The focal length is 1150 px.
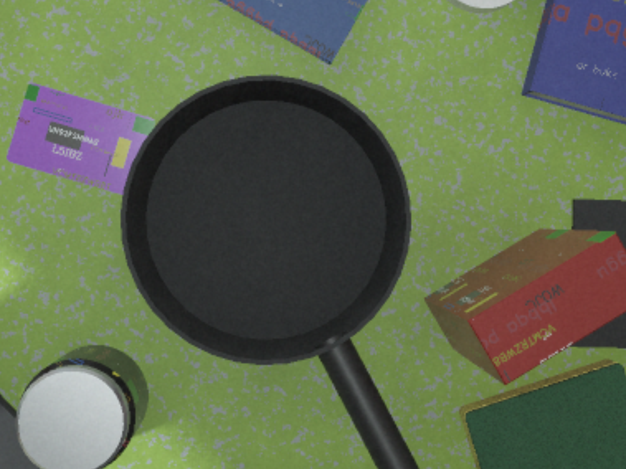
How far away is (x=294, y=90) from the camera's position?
0.705m

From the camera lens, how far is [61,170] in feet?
2.512

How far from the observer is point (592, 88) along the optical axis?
2.464ft

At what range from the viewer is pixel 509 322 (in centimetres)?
60.6
